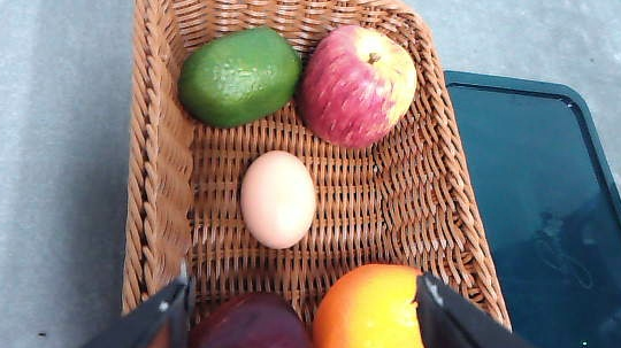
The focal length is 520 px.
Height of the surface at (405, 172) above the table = 3 cm
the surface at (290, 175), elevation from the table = 5 cm
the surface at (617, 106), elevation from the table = 0 cm
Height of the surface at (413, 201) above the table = 3 cm
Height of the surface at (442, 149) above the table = 6 cm
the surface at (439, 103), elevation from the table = 6 cm
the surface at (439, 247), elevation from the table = 4 cm
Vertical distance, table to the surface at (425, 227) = 4 cm
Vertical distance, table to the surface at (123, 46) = 0 cm
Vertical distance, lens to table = 31 cm
